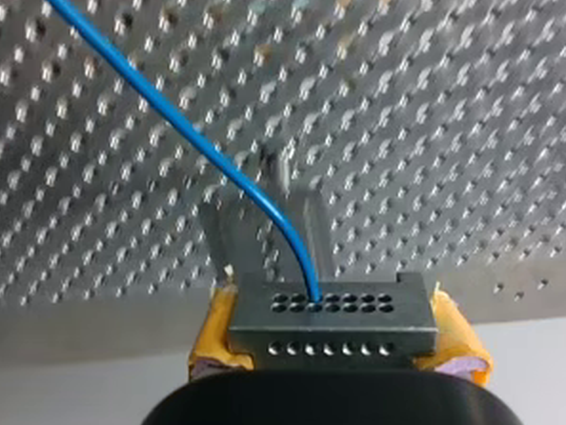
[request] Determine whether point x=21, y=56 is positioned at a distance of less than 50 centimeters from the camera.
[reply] Yep
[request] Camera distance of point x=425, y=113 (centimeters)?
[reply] 30.4
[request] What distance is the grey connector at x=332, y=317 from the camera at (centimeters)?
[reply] 11.4
